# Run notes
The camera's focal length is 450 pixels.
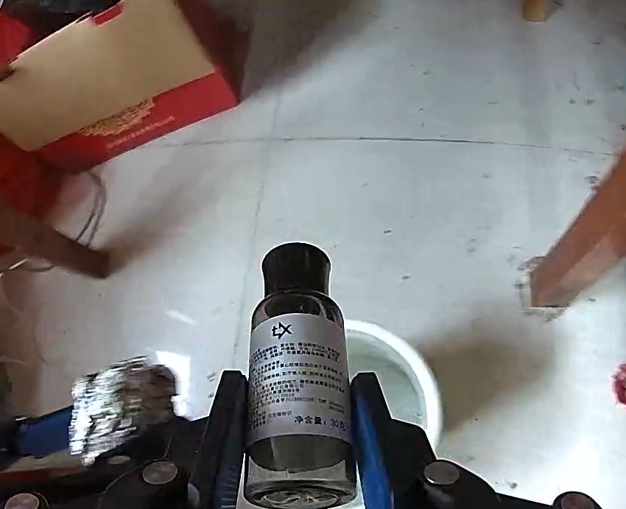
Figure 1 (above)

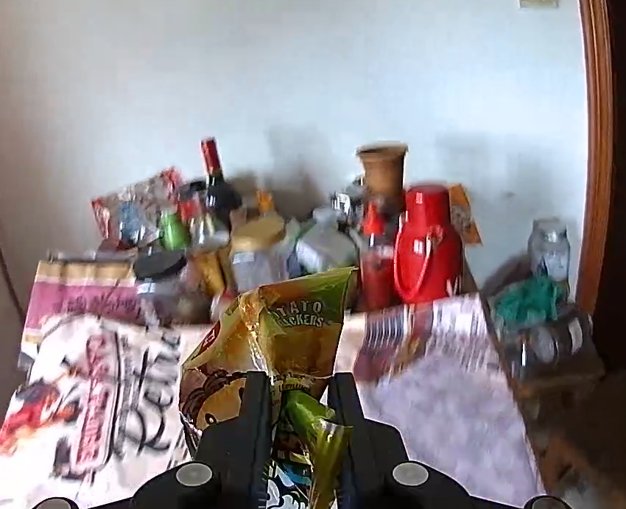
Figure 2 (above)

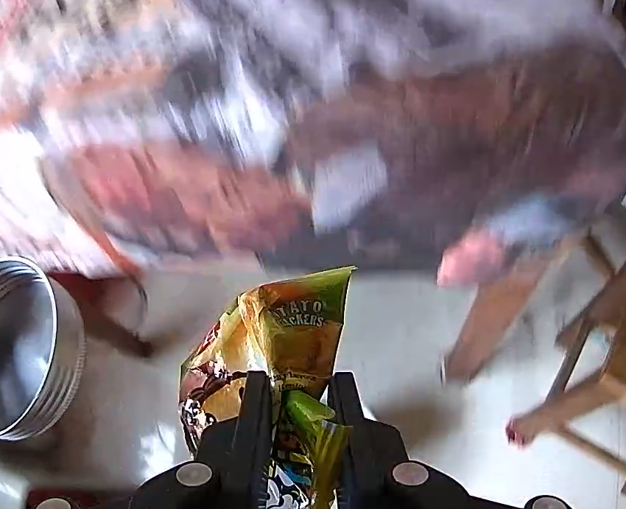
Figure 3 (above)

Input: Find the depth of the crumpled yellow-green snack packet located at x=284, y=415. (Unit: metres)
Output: Around 0.109 metres.
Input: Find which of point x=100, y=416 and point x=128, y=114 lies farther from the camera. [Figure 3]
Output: Point x=100, y=416.
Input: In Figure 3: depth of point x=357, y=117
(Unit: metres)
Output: Around 0.222 metres.
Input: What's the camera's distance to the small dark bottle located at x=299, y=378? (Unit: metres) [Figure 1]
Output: Around 0.102 metres.
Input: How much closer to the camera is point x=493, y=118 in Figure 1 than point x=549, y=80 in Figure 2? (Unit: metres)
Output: 0.184 metres.
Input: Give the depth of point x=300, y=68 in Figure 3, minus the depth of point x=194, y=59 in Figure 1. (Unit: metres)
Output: -0.358 metres.
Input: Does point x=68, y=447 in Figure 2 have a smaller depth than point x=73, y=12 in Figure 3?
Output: No.
